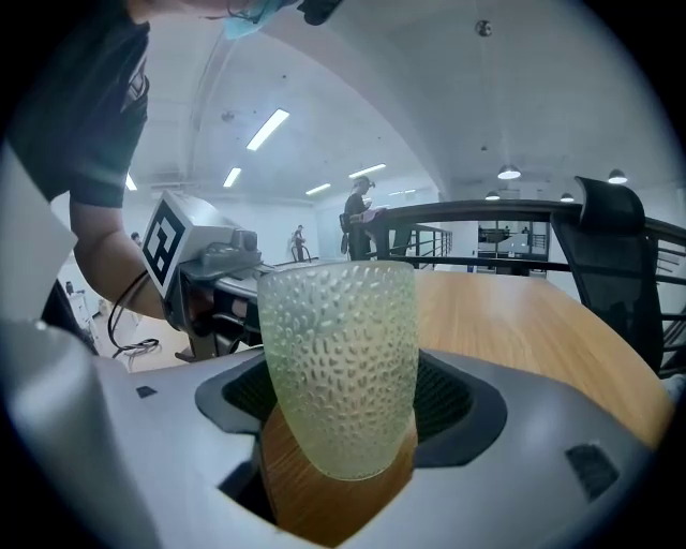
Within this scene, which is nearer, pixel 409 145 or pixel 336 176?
pixel 409 145

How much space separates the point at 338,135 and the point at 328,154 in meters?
0.83

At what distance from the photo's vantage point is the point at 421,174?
14.101 ft

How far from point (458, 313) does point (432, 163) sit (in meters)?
3.25

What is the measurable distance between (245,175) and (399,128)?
16.384ft

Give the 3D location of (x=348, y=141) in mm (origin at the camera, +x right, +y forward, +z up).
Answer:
(138, 3478, 3313)

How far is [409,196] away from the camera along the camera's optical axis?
185.21 inches

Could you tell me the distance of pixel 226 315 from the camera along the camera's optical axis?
0.11 m

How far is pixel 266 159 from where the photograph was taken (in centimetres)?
379.8

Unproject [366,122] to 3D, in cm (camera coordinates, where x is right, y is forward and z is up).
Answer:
(50.0, 282.6, 328.4)

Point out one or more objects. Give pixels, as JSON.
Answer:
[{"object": "dark chair", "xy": [623, 268]}, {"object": "cup", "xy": [341, 365]}]

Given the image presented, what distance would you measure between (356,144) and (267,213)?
13.149 feet

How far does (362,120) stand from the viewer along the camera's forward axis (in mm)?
2765

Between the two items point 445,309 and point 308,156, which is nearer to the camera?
point 445,309

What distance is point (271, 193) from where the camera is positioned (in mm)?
5657

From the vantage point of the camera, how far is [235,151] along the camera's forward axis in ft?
10.33

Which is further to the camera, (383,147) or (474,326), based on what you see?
(383,147)

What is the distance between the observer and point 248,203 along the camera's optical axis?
5087 millimetres
